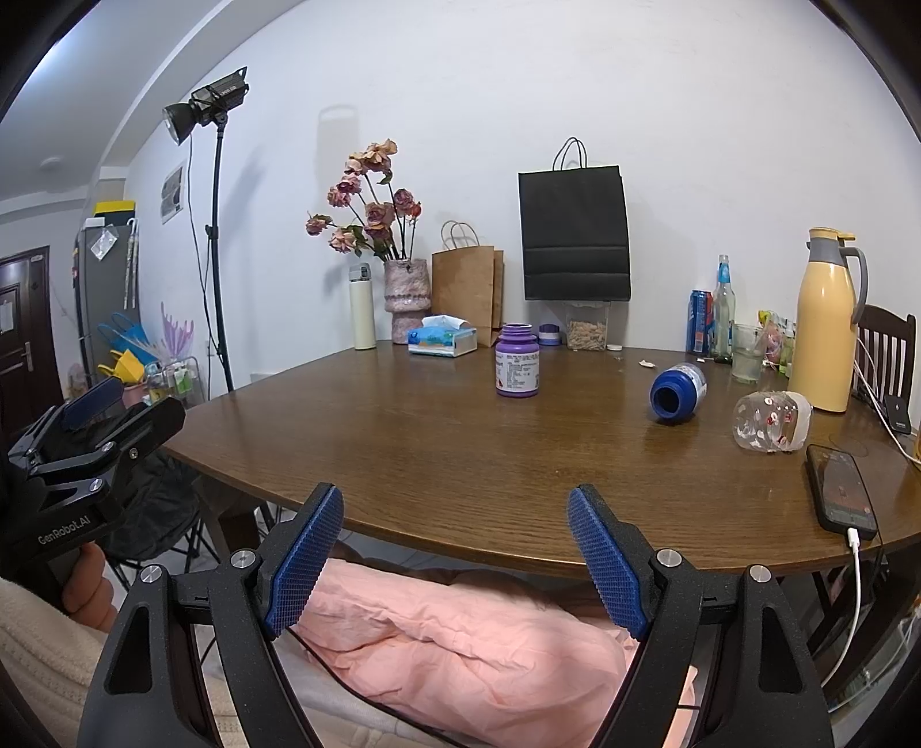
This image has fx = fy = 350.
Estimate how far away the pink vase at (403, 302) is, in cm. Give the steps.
Physical size ~ 12.5 cm
Opposite edges: (385, 302), (430, 302)
Apparent size = 430 - 385 = 45 px
Depth = focal length * physical size / apparent size = 350 * 12.5 / 45 = 97.2 cm
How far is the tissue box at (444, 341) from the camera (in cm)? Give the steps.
Physical size ~ 16.1 cm
Opposite edges: (407, 340), (476, 342)
Apparent size = sqrt((476 - 407)**2 + (342 - 340)**2) = 69 px
Depth = focal length * physical size / apparent size = 350 * 16.1 / 69 = 81.7 cm
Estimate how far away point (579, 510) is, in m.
0.106
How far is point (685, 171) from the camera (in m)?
0.648
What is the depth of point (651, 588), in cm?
6.4
